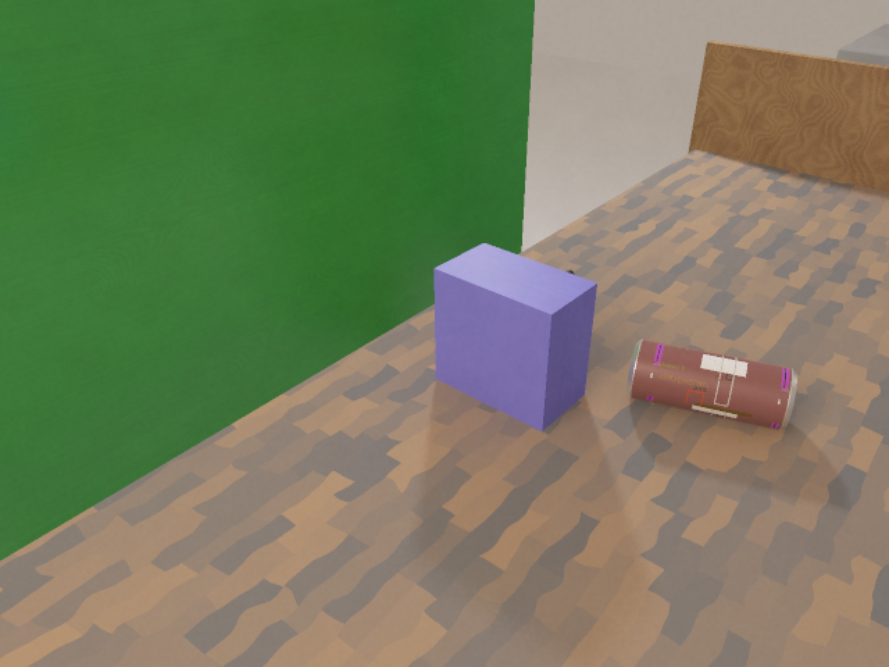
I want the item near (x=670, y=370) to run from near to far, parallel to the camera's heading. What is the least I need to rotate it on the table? ~68 degrees
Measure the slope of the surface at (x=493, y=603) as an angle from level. ~0 degrees
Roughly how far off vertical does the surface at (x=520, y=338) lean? ~0 degrees
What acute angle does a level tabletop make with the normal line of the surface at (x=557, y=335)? ~0 degrees
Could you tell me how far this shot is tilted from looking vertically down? ~58 degrees
